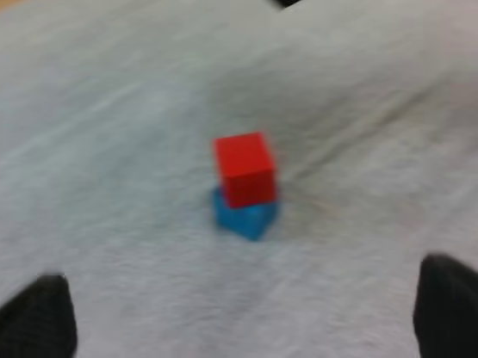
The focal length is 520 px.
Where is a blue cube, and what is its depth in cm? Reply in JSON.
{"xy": [251, 220], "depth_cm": 39.3}
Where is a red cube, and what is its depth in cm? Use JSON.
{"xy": [243, 156], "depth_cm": 37.8}
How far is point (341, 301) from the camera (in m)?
0.364
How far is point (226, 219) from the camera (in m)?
0.407
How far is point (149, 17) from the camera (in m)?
0.666
